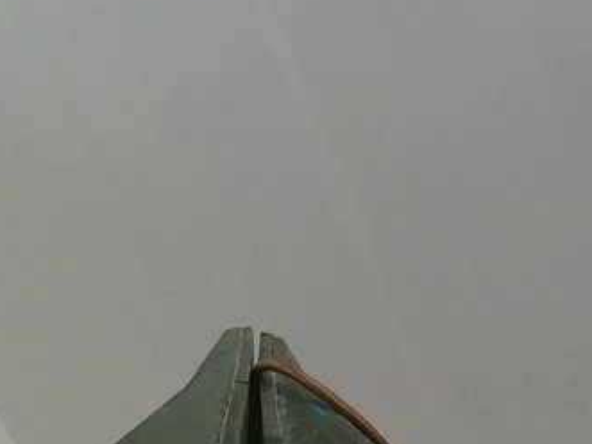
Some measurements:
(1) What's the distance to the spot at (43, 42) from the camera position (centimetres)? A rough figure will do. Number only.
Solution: 56
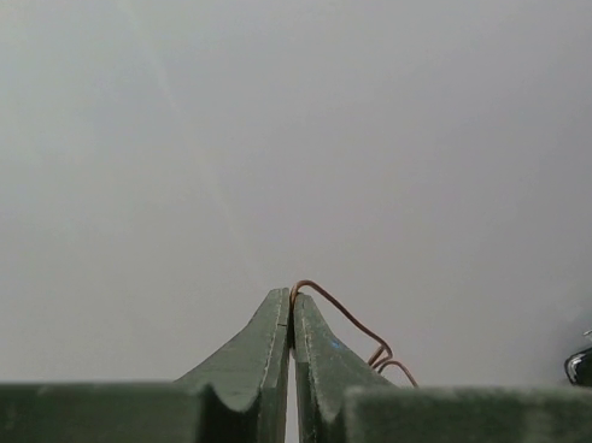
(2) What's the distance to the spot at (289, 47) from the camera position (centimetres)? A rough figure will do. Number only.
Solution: 60
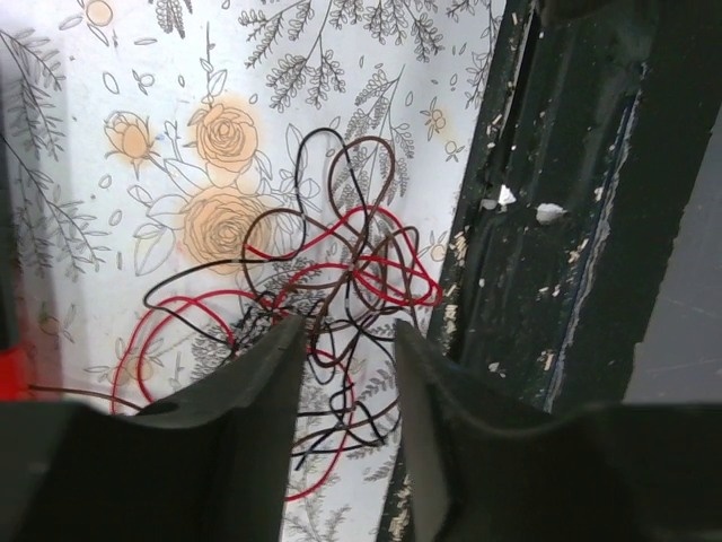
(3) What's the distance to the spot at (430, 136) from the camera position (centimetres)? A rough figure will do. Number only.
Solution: 21
